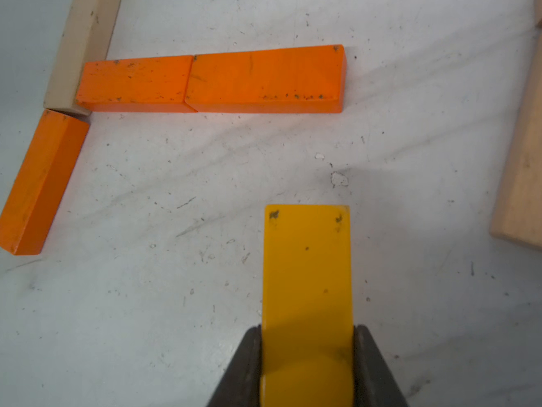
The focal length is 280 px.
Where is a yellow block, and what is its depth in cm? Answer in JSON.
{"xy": [308, 317], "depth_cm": 8.4}
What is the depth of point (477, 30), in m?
0.13
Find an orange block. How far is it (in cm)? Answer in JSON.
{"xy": [54, 148], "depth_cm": 18.1}
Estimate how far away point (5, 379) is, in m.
0.17
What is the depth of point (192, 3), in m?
0.19
